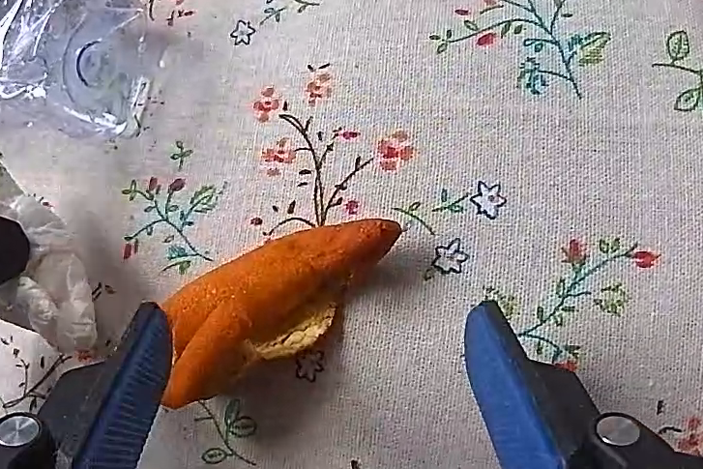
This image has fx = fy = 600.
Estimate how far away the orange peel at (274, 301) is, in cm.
16.0
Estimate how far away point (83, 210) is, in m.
0.204
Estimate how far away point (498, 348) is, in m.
0.104
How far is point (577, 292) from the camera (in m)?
0.137
